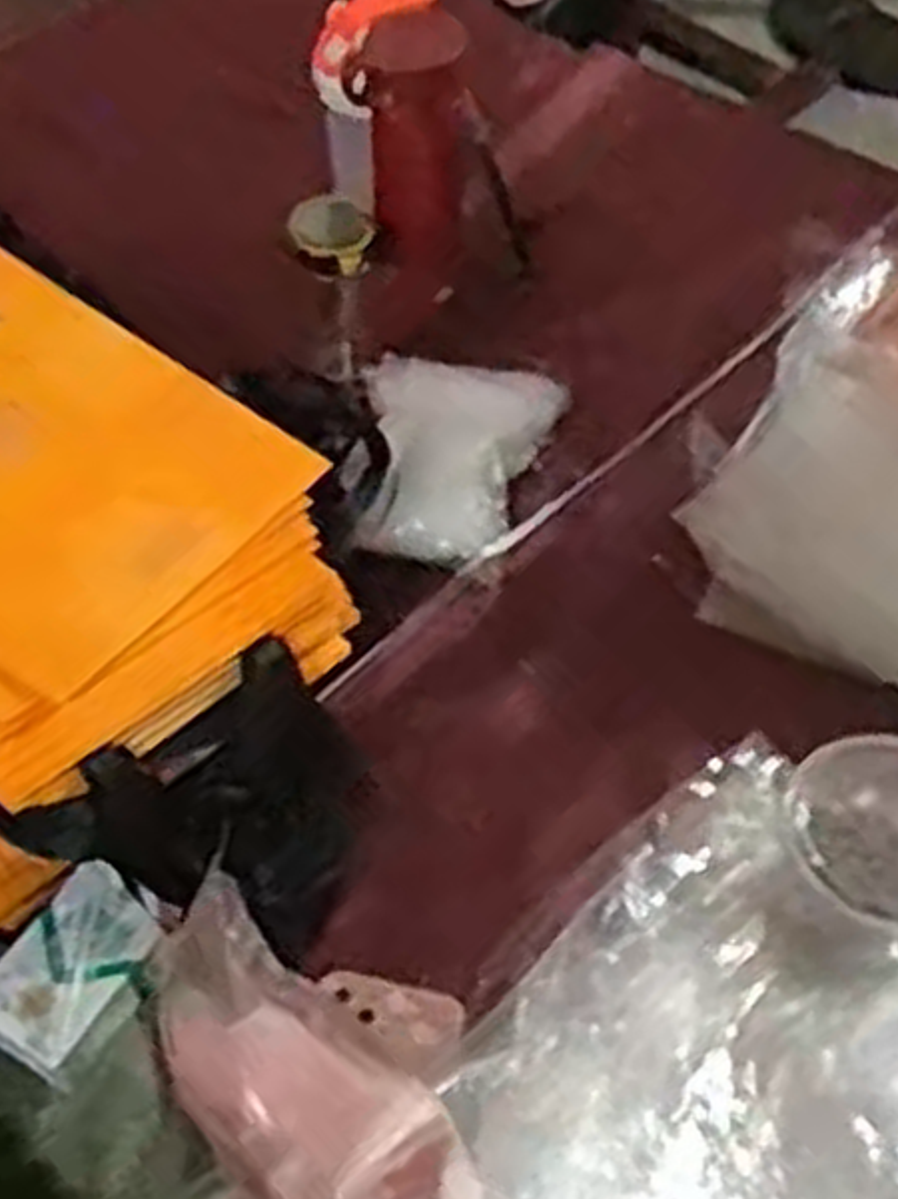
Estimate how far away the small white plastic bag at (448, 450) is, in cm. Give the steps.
Opposite edges: (366, 393), (569, 394)
Actual span ≈ 13.6 cm
Span in pixels = sqrt((569 - 366)^2 + (394 - 393)^2) = 203 px
Focal length ≈ 1550 px
Depth = focal length * actual span / span in pixels = 1550 * 13.6 / 203 = 103.8 cm
